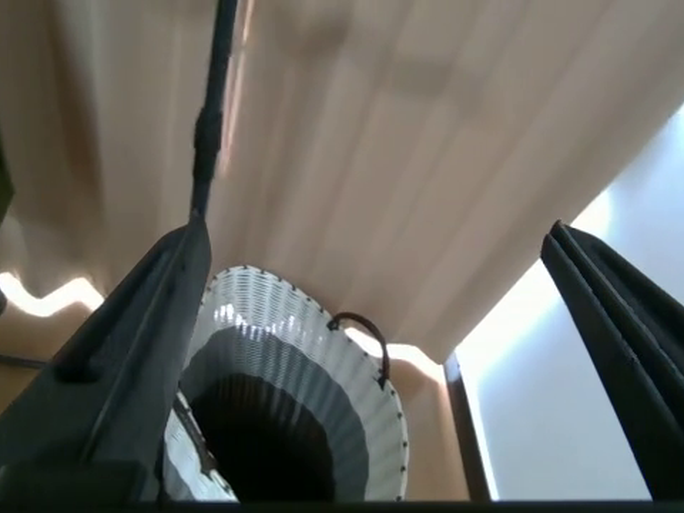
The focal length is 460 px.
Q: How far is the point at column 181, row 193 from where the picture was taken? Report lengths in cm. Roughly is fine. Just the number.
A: 93
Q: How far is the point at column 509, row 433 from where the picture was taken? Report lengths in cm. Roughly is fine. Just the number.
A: 107
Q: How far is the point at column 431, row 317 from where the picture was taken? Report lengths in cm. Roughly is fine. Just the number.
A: 124
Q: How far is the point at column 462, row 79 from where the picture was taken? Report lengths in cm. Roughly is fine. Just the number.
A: 78
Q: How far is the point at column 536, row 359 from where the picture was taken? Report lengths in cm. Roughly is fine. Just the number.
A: 102
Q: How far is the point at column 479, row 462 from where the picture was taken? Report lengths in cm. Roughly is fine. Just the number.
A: 115
